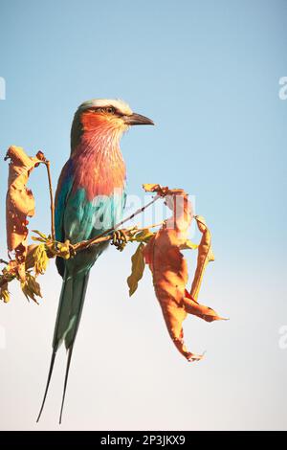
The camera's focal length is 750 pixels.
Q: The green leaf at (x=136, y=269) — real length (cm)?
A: Maybe 5.1 centimeters.
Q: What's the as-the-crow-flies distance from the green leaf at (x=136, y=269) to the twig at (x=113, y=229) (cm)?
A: Approximately 6.8 centimeters.
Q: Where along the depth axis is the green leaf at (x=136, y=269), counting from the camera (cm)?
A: 70.7 centimeters or so.
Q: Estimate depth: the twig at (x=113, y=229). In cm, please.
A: The twig at (x=113, y=229) sits about 65.5 centimeters away.
